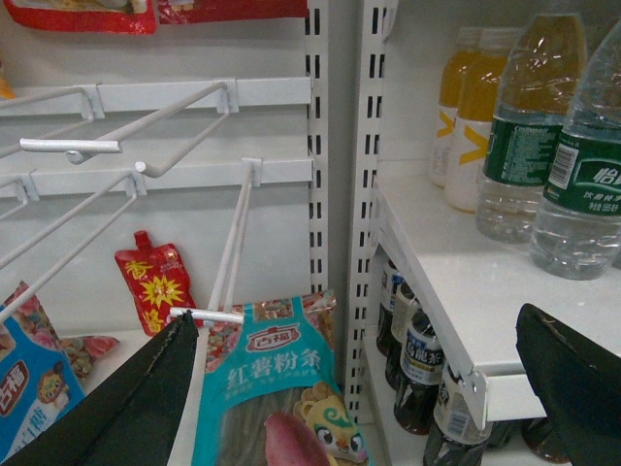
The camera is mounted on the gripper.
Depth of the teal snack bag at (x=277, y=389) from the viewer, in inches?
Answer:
18.2 inches
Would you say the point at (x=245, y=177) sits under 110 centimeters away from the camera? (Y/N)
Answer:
Y
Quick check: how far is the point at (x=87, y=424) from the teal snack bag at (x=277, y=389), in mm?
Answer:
425 millimeters
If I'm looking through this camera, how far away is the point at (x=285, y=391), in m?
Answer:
0.458 meters
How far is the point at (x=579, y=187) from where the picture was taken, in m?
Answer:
0.293 meters
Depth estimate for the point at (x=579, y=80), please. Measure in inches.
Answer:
11.2 inches
